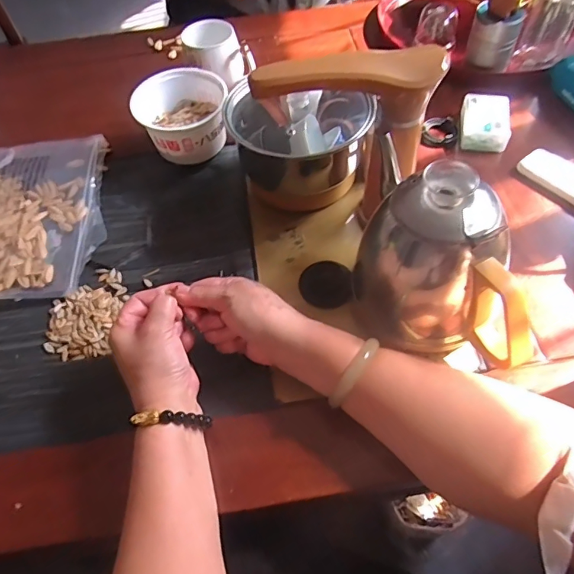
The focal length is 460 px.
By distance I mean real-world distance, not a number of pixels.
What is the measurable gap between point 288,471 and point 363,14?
2.398 feet

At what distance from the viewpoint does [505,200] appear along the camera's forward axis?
0.532 metres

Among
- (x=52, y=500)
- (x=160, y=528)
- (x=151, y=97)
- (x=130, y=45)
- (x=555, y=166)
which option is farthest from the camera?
(x=130, y=45)

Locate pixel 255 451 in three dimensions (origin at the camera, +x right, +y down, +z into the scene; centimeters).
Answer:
(-2.6, 14.0, 38.9)

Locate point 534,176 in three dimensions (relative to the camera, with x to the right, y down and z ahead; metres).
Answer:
(0.298, -0.132, 0.546)

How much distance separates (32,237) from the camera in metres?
0.546

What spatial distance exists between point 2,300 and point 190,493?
32.8cm

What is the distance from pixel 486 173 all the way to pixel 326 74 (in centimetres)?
27.8

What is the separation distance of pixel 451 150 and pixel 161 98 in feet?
1.270

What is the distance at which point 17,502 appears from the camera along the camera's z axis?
1.231 ft

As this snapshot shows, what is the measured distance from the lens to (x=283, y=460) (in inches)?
15.11

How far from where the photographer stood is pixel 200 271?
1.691ft

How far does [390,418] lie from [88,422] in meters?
0.273

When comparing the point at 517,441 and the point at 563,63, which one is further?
the point at 563,63

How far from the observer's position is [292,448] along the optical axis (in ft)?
1.282

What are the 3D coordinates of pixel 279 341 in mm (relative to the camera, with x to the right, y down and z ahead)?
(-6, 45, 377)

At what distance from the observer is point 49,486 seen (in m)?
0.386

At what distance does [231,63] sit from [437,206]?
1.404 feet

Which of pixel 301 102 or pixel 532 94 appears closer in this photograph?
pixel 301 102

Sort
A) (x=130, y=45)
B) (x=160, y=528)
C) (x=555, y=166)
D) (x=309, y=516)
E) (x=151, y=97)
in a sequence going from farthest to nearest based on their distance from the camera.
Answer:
(x=130, y=45)
(x=151, y=97)
(x=555, y=166)
(x=309, y=516)
(x=160, y=528)

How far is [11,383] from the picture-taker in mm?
452

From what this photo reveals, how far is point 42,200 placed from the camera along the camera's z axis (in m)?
0.579
